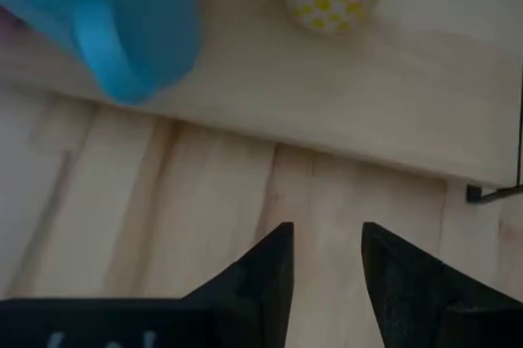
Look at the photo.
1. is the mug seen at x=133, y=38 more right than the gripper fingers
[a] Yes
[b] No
[b]
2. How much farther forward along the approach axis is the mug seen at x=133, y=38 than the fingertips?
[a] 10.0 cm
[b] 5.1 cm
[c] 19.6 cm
[b]
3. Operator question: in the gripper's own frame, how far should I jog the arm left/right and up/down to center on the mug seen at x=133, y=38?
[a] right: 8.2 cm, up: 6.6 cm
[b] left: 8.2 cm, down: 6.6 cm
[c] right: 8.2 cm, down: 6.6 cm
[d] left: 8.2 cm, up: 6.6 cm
[d]
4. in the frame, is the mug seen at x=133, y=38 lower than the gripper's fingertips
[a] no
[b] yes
[a]
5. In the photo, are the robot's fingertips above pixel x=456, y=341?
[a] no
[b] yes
[b]
